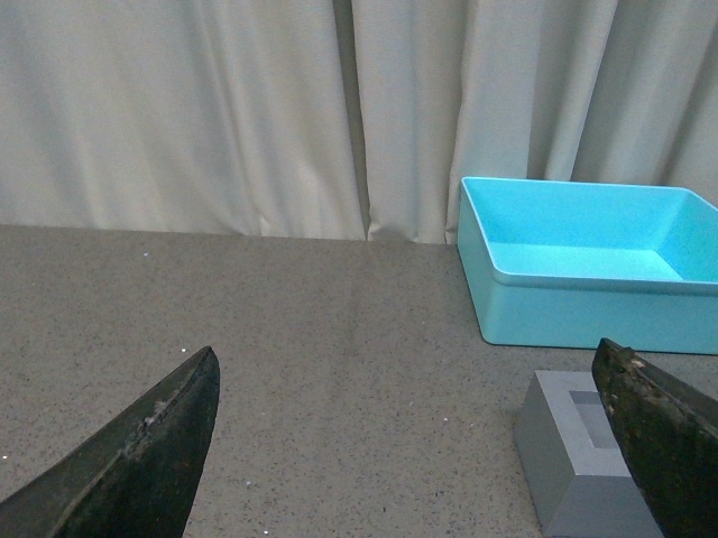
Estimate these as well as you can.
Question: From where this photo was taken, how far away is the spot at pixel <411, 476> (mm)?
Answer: 356mm

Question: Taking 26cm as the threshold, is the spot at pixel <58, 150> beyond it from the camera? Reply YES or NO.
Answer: YES

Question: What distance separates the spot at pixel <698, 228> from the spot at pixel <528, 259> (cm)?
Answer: 21.8cm

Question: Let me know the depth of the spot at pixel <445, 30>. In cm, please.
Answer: 53.1cm

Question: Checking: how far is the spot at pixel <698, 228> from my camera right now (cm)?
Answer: 59.1cm

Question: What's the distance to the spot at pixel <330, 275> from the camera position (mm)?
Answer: 606mm

